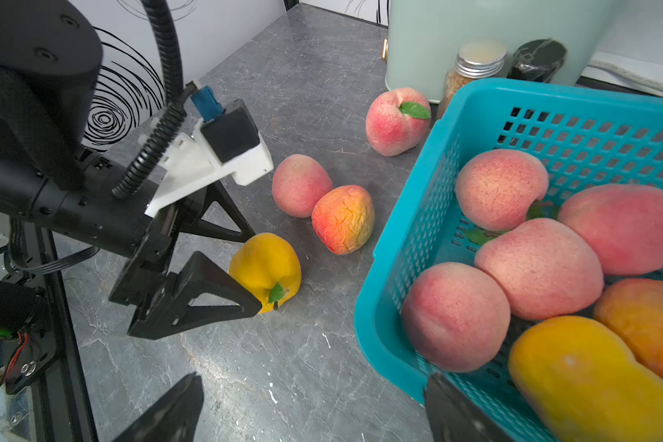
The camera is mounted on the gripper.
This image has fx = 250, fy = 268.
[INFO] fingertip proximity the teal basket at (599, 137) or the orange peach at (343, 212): The orange peach
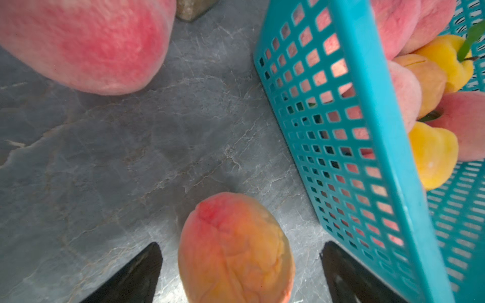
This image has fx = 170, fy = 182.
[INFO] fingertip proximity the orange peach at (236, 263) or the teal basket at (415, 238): The orange peach
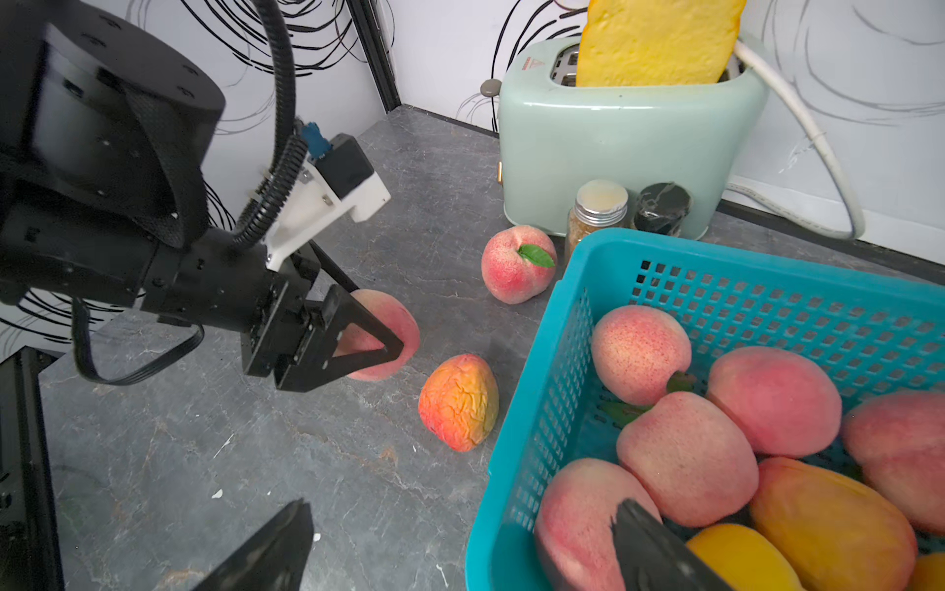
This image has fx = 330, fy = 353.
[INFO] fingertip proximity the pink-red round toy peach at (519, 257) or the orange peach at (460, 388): The orange peach
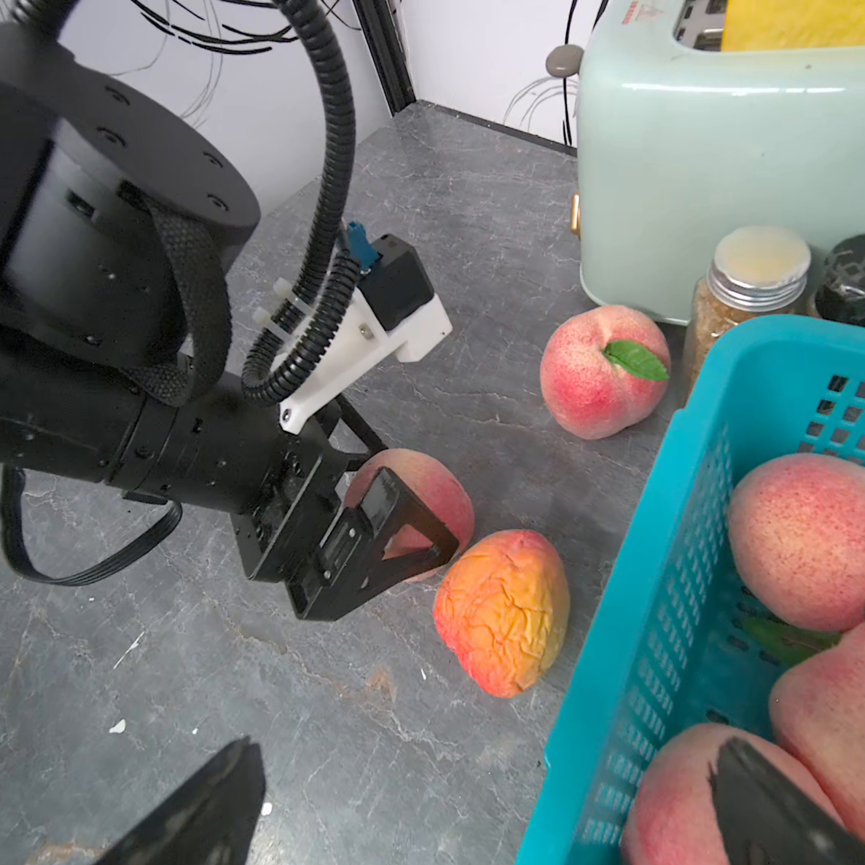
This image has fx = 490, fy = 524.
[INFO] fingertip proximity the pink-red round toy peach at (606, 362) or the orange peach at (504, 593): The orange peach
